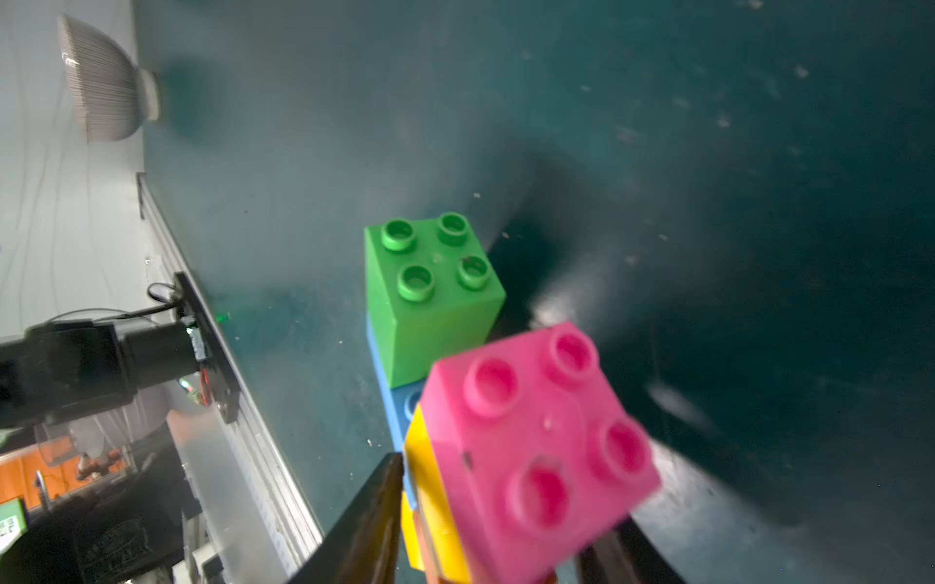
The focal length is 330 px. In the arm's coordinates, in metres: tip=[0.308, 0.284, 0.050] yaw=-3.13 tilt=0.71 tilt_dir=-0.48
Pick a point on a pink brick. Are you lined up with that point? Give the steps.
Pink brick: at (543, 455)
Going straight down, the gripper lands at: (474, 474)
Offset right in the image ~ 0.029 m
Offset up in the image ~ 0.027 m
Image right, in the arm's axes = (cos(yaw), sin(yaw)) = (cos(-3.13), sin(-3.13)) = (-1.000, -0.012)
Image up, in the arm's axes = (-sin(yaw), cos(yaw)) = (0.012, -1.000)
Move = offset right * image right + offset up * image up = 0.029 * (-1.000, -0.012) + 0.027 * (0.012, -1.000) = (-0.029, -0.027) m
Target = tip + move = (0.308, 0.284) + (-0.029, -0.027) = (0.279, 0.257) m
Length of the move = sqrt((-0.029)**2 + (-0.027)**2) = 0.040 m
Lined up (within 0.02 m)? 0.040 >= 0.02, so no
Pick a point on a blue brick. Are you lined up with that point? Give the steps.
Blue brick: at (401, 414)
Going straight down, the gripper lands at: (474, 474)
Offset right in the image ~ -0.023 m
Offset up in the image ~ 0.012 m
Image right, in the arm's axes = (cos(yaw), sin(yaw)) = (cos(-3.13), sin(-3.13)) = (-1.000, -0.012)
Image up, in the arm's axes = (-sin(yaw), cos(yaw)) = (0.012, -1.000)
Move = offset right * image right + offset up * image up = -0.023 * (-1.000, -0.012) + 0.012 * (0.012, -1.000) = (0.023, -0.012) m
Target = tip + move = (0.308, 0.284) + (0.023, -0.012) = (0.331, 0.272) m
Length of the move = sqrt(0.023**2 + (-0.012)**2) = 0.026 m
Lined up (within 0.02 m)? 0.026 >= 0.02, so no
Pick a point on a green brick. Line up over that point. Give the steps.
Green brick: at (436, 295)
Going straight down, the gripper lands at: (474, 474)
Offset right in the image ~ -0.008 m
Offset up in the image ~ 0.049 m
Image right, in the arm's axes = (cos(yaw), sin(yaw)) = (cos(-3.13), sin(-3.13)) = (-1.000, -0.012)
Image up, in the arm's axes = (-sin(yaw), cos(yaw)) = (0.012, -1.000)
Move = offset right * image right + offset up * image up = -0.008 * (-1.000, -0.012) + 0.049 * (0.012, -1.000) = (0.009, -0.049) m
Target = tip + move = (0.308, 0.284) + (0.009, -0.049) = (0.317, 0.235) m
Length of the move = sqrt(0.009**2 + (-0.049)**2) = 0.050 m
Lined up to begin with (within 0.02 m)? 0.050 >= 0.02, so no
